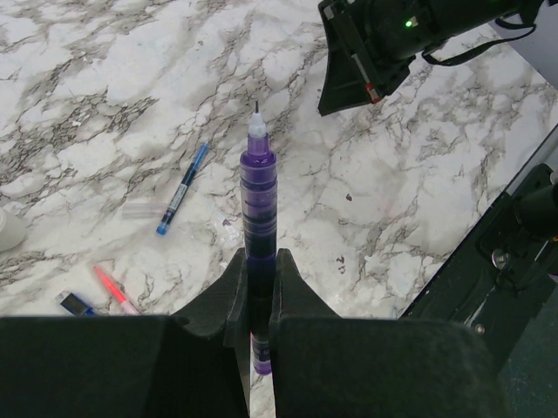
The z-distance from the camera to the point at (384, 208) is 42.8 centimeters.
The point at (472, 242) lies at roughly 44.2 centimeters from the camera.
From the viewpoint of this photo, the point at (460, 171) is 47.5 centimeters away.
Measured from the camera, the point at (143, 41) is 42.2 centimeters away.
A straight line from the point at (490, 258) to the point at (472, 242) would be 2.9 centimeters long.
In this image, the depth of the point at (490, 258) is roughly 43.6 centimeters.
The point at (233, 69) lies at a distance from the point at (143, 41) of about 11.5 centimeters.
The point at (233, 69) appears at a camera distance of 44.0 centimeters.
